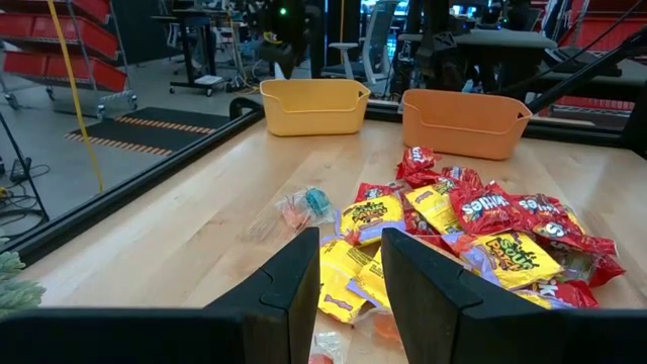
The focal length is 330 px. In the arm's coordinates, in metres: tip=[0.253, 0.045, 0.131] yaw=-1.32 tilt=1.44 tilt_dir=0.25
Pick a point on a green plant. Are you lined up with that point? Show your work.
Green plant: at (21, 292)
Going straight down, the gripper lands: below the picture
Offset right in the picture ≈ -0.170 m
Offset up in the picture ≈ 0.036 m
Picture right, in the arm's axes = (cos(yaw), sin(yaw)) = (cos(-1.32), sin(-1.32)) = (0.248, -0.969)
Picture up, in the arm's axes = (-sin(yaw), cos(yaw)) = (0.969, 0.248)
Move = offset right · picture right + offset up · picture up = -0.170 · (0.248, -0.969) + 0.036 · (0.969, 0.248) = (-0.007, 0.174) m
Target = tip + move = (0.253, 0.045) + (-0.007, 0.174) = (0.246, 0.219) m
Distance to move = √((-0.007)² + 0.174²) = 0.174 m
Lined up (within 0.02 m)? 0.174 ≥ 0.02, so no
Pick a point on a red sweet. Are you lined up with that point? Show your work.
Red sweet: at (490, 213)
Going straight down, the gripper lands: below the picture
Offset right in the picture ≈ 0.148 m
Offset up in the picture ≈ 0.177 m
Picture right, in the arm's axes = (cos(yaw), sin(yaw)) = (cos(-1.32), sin(-1.32)) = (0.248, -0.969)
Picture up, in the arm's axes = (-sin(yaw), cos(yaw)) = (0.969, 0.248)
Move = offset right · picture right + offset up · picture up = 0.148 · (0.248, -0.969) + 0.177 · (0.969, 0.248) = (0.208, -0.100) m
Target = tip + move = (0.253, 0.045) + (0.208, -0.100) = (0.461, -0.055) m
Distance to move = √(0.208² + (-0.100)²) = 0.231 m
Lined up (within 0.02 m)? 0.231 ≥ 0.02, so no
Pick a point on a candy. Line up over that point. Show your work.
Candy: at (342, 259)
Going straight down, the gripper lands: below the picture
Offset right in the picture ≈ 0.005 m
Offset up in the picture ≈ 0.145 m
Picture right, in the arm's axes = (cos(yaw), sin(yaw)) = (cos(-1.32), sin(-1.32)) = (0.248, -0.969)
Picture up, in the arm's axes = (-sin(yaw), cos(yaw)) = (0.969, 0.248)
Move = offset right · picture right + offset up · picture up = 0.005 · (0.248, -0.969) + 0.145 · (0.969, 0.248) = (0.142, 0.031) m
Target = tip + move = (0.253, 0.045) + (0.142, 0.031) = (0.395, 0.076) m
Distance to move = √(0.142² + 0.031²) = 0.145 m
Lined up to begin with (within 0.02 m)? 0.145 ≥ 0.02, so no
